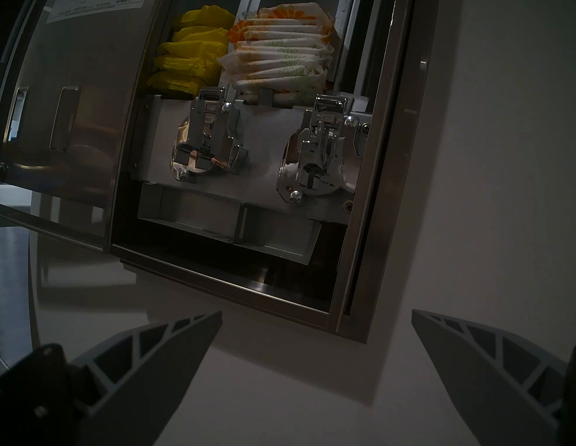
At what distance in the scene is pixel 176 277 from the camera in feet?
0.986

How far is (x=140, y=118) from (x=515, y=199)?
16.21 inches

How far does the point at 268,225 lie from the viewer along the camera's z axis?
286 mm

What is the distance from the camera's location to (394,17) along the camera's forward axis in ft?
0.722

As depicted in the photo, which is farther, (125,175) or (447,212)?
(125,175)

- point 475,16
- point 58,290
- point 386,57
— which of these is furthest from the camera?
point 58,290

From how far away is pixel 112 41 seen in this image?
34.4 cm

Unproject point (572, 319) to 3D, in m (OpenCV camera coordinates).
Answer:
(0.277, 0.093, 0.211)

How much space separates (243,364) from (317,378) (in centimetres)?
9.2

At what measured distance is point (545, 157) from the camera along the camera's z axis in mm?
225

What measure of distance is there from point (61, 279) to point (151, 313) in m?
0.215

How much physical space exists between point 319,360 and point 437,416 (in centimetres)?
14.1

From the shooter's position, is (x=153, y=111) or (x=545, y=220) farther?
(x=153, y=111)

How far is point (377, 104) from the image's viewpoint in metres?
0.226

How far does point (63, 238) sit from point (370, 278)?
1.300ft

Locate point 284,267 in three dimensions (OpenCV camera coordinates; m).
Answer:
(-0.005, 0.042, 0.269)

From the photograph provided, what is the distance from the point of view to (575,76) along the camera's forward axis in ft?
0.686

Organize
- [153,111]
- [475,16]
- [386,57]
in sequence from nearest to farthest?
[386,57] → [475,16] → [153,111]

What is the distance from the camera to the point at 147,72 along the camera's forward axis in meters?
0.328

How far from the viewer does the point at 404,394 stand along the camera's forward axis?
269mm

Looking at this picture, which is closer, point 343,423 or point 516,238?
point 516,238

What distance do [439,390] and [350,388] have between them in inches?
3.69

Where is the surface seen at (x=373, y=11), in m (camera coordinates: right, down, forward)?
(0.080, -0.208, 0.254)
